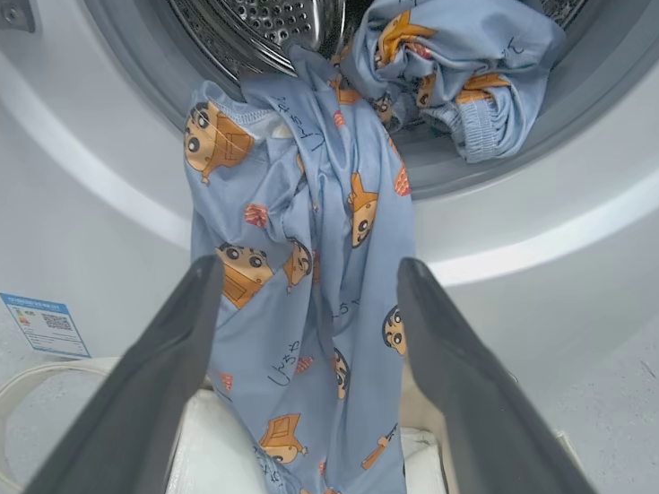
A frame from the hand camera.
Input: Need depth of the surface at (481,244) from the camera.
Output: About 0.353 m.
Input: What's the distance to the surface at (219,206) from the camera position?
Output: About 0.287 m.
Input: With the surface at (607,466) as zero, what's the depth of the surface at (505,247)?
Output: About -0.195 m.
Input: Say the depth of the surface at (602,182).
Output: About 0.301 m.
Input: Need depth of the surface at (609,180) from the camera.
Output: About 0.299 m.
